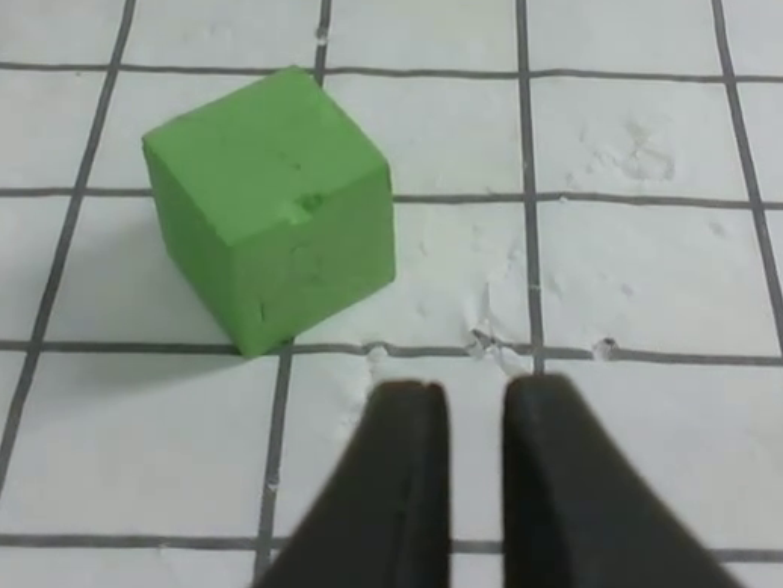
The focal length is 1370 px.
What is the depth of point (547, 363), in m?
0.261
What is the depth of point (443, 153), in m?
0.301
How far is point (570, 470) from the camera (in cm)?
9.7
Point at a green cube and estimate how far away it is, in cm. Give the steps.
Pixel: (268, 167)
Edge pixels: (218, 100), (336, 311)
Apparent size = sqrt((336 - 218)**2 + (311 - 100)**2) = 242 px
True size ~ 4.7 cm
Depth = focal length * true size / apparent size = 1370 * 4.7 / 242 = 26.6 cm
